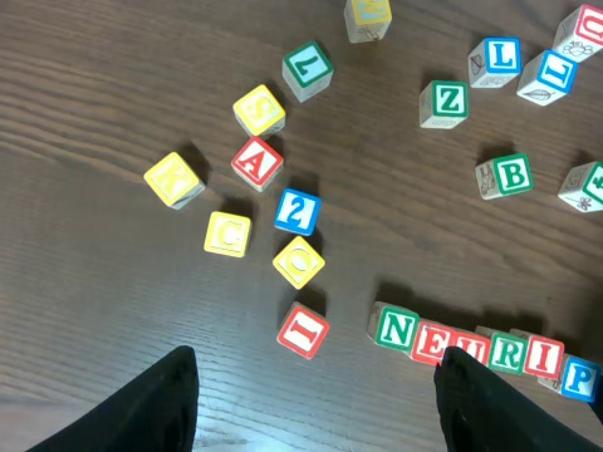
1. Work out how the tool tip must move in its own frame to touch the yellowish block located at (x=259, y=112). Use m.
You'd move 0.042 metres left, 0.013 metres up and 0.247 metres forward.
2. Left/right offset of the green-framed cube located at (x=307, y=70) with respect to the end effector in m?
Around 0.006 metres left.
3. Give me the fingertip distance to the yellow-faced block located at (x=299, y=263). Use m.
Distance is 0.212 metres.
4. Robot self-check: advance 0.2 metres in gripper direction; still short of the green-framed cube located at (x=307, y=70)?
yes
5. Seen from my wrist camera, is the green-framed cube located at (x=307, y=70) above or below my line, and how far in m?
Move 0.042 metres up.
